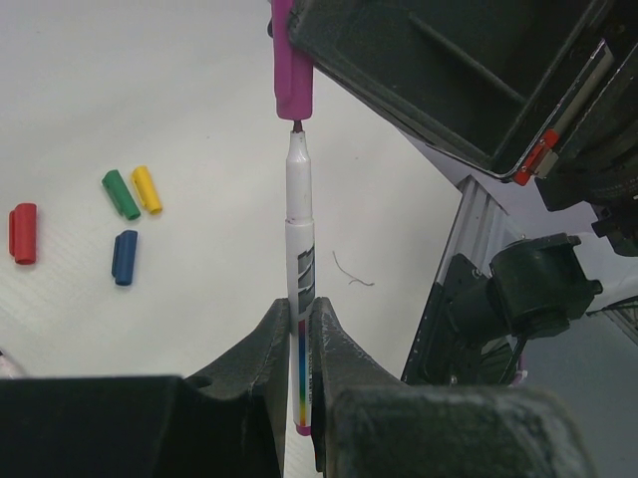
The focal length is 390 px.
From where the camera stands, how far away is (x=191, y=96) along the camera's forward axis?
0.40 metres

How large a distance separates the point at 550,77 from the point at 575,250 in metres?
0.28

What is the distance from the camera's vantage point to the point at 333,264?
400 millimetres

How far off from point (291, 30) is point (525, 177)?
0.09 m

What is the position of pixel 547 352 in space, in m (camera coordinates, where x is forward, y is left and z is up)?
(0.553, -0.322, -0.158)

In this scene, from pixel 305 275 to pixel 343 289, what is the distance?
0.860 feet

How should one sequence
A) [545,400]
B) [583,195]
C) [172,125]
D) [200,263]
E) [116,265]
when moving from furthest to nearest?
[172,125] → [200,263] → [116,265] → [583,195] → [545,400]

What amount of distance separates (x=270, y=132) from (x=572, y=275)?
33.5cm

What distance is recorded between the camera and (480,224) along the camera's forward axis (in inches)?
23.98

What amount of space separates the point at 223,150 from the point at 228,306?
164mm

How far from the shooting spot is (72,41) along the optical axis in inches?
13.71

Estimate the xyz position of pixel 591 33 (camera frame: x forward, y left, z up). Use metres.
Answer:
(0.120, -0.084, 0.066)

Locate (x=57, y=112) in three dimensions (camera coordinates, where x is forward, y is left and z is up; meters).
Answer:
(0.309, 0.215, 0.105)

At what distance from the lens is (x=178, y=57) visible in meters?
0.41

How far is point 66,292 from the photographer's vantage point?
0.834 feet

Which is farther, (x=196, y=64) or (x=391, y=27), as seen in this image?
(x=196, y=64)

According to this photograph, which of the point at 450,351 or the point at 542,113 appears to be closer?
the point at 542,113

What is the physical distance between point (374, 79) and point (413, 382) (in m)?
0.34

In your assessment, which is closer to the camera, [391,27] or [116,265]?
[391,27]

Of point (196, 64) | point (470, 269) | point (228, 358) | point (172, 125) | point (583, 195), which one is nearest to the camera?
point (228, 358)

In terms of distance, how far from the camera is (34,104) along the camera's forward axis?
301mm

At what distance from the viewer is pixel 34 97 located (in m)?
0.30

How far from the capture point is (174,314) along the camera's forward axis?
0.944 feet
